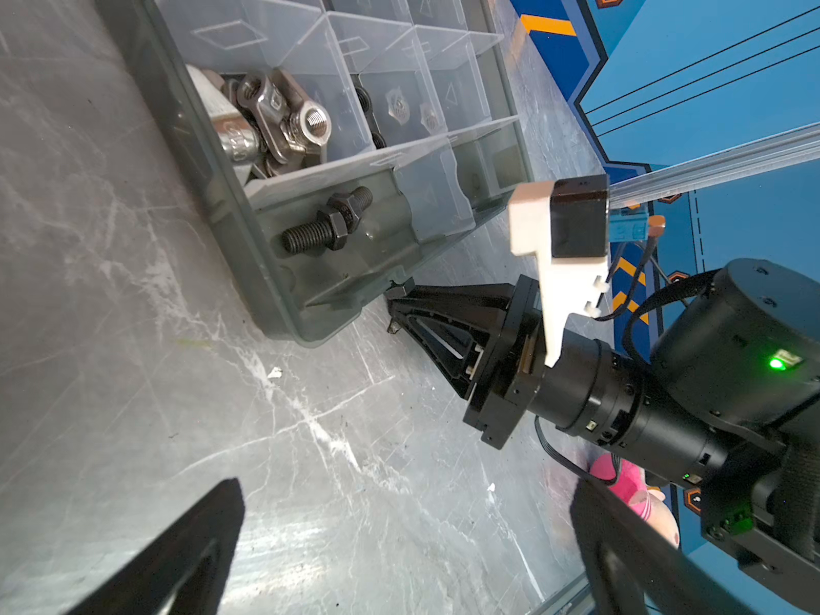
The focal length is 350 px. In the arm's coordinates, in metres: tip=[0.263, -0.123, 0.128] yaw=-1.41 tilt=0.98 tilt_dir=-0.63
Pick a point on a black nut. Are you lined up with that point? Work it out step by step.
Black nut: pixel (331, 216)
Where the gripper would land if it went straight down: (235, 438)
Gap right in the picture ~ 0.034 m
Gap up in the picture ~ 0.112 m
Picture right, in the arm's axes = (cos(yaw), sin(yaw)) = (cos(-1.41), sin(-1.41)) = (0.160, -0.987)
Picture up, in the arm's axes = (-sin(yaw), cos(yaw)) = (0.987, 0.160)
Move = gap right * picture right + gap up * picture up = 0.034 * (0.160, -0.987) + 0.112 * (0.987, 0.160) = (0.116, -0.016) m
Target = tip + move = (0.263, -0.123) + (0.116, -0.016) = (0.379, -0.139) m
Length of the move = sqrt(0.116**2 + (-0.016)**2) = 0.117 m
Lined up (within 0.02 m)? 0.117 >= 0.02, so no
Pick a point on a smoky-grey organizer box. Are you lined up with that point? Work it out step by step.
Smoky-grey organizer box: pixel (416, 49)
Where the gripper would land if it went straight down: (235, 438)
Gap right in the picture ~ 0.069 m
Gap up in the picture ~ 0.216 m
Picture right, in the arm's axes = (cos(yaw), sin(yaw)) = (cos(-1.41), sin(-1.41)) = (0.160, -0.987)
Picture up, in the arm's axes = (-sin(yaw), cos(yaw)) = (0.987, 0.160)
Move = gap right * picture right + gap up * picture up = 0.069 * (0.160, -0.987) + 0.216 * (0.987, 0.160) = (0.224, -0.034) m
Target = tip + move = (0.263, -0.123) + (0.224, -0.034) = (0.487, -0.157) m
Length of the move = sqrt(0.224**2 + (-0.034)**2) = 0.227 m
Lined up (within 0.02 m)? 0.227 >= 0.02, so no
